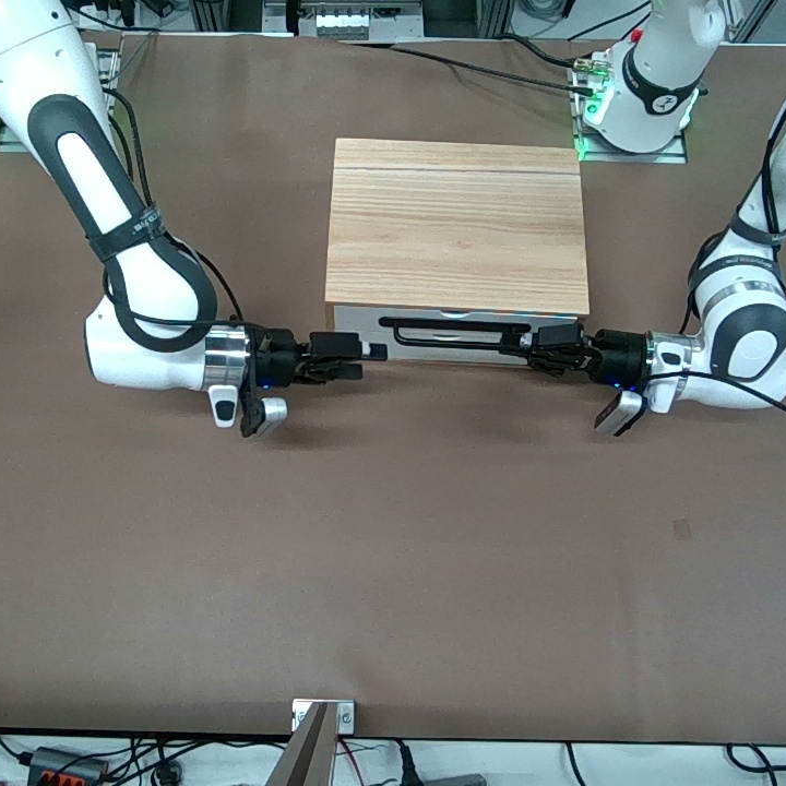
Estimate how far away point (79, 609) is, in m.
1.013
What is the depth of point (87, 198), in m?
0.658
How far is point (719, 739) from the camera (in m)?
0.957
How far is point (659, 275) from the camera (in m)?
1.178
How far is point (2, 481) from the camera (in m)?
1.075
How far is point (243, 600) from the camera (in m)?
1.016
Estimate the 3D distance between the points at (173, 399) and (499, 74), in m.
0.842
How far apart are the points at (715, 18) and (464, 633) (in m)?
0.948
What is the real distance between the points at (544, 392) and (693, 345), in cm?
25.2
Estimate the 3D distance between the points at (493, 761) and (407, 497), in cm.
37.1
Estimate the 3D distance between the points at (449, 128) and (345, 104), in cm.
19.3
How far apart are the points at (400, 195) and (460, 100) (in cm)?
42.4
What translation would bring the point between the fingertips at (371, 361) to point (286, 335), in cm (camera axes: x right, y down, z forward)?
-10.7, -2.9, -6.4
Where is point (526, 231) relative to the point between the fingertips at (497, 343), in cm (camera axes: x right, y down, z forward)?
3.9, -15.1, -0.4
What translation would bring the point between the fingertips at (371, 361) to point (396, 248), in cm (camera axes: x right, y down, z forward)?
3.5, -15.4, 2.5
